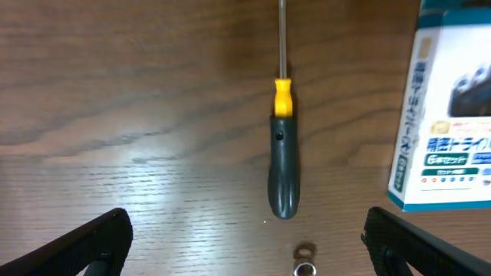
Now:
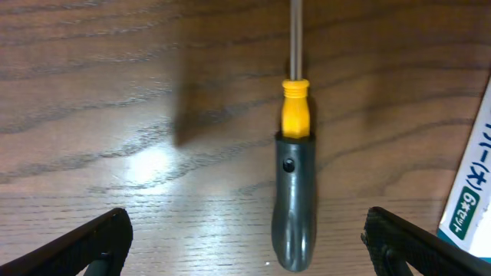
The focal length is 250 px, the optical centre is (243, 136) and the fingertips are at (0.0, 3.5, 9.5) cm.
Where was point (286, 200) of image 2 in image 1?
[278, 160]
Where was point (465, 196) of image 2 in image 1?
[400, 161]
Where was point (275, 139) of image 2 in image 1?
[270, 118]
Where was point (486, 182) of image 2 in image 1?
[409, 148]
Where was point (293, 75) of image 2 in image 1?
[281, 75]
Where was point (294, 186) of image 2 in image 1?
[283, 150]
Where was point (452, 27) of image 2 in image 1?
[381, 47]
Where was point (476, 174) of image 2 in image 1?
[404, 144]
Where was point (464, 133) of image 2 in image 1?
[396, 118]
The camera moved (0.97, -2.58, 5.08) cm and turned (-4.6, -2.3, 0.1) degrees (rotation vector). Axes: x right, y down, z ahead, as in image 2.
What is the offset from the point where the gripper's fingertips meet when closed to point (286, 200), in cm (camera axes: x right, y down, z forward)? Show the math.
Match in image 1: (278, 160)
Lens distortion: small
Without the rotation = (278, 160) rotated by (4.6, 2.3, -0.1) degrees = (288, 140)
Disparity in y = 140 - 200 = -60 px
Pixels from centre = 140 - 136 = 4 px
Depth = (focal length * move down - pixels from centre * move ahead) / disparity = (250 * (-2.58) - 4 * 5.08) / (-60) = (-645 - 20.32) / (-60) = -665.32 / (-60) = 11.1 cm
Right of the camera = (x - centre x) * depth / focal length = (286 - 243) * 11.1 / 250 = 1.9 cm
Down from the camera = (y - centre y) * depth / focal length = (200 - 136) * 11.1 / 250 = 2.8 cm
Offset = (right, down, depth) - fingertips = (1.9, 2.8, 11.1) - (0.0, 3.5, 9.5) = (1.9, -0.7, 1.6) cm
Between the fingers? no
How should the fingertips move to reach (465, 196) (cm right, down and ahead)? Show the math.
Match in image 1: (400, 161)
Lens distortion: small
Without the rotation = (400, 161) rotated by (4.6, 2.3, -0.1) degrees = (414, 141)
Disparity in y = 141 - 196 = -55 px
Pixels from centre = 141 - 136 = 5 px
Depth = (focal length * move down - pixels from centre * move ahead) / disparity = (250 * (-2.58) - 5 * 5.08) / (-55) = (-645 - 25.4) / (-55) = -670.4 / (-55) = 12.2 cm
Right of the camera: about 11.0 cm
Down from the camera: about 3.0 cm
Offset = (right, down, depth) - fingertips = (11.0, 3.0, 12.2) - (0.0, 3.5, 9.5) = (11.0, -0.5, 2.7) cm
Between the fingers? no
